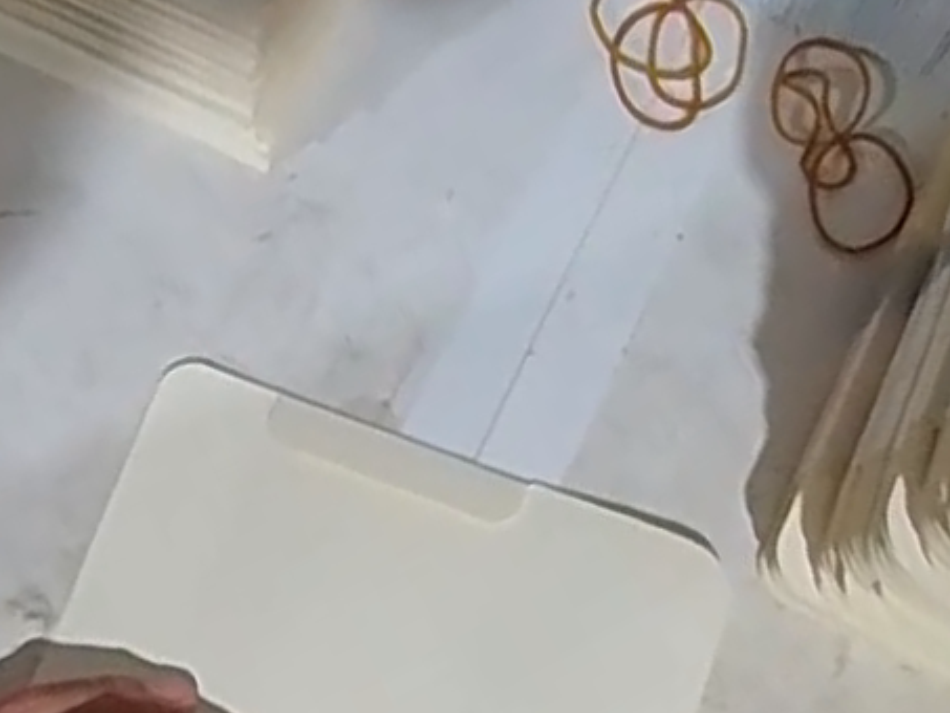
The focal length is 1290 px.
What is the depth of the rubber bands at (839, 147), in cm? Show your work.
Opposite edges: (815, 37), (867, 256)
Actual size: about 6.9 cm
Size in the image = sqrt((867 - 815)^2 + (256 - 37)^2) = 225 px
Depth = focal length * actual size / size in the image = 1290 * 6.9 / 225 = 39.6 cm
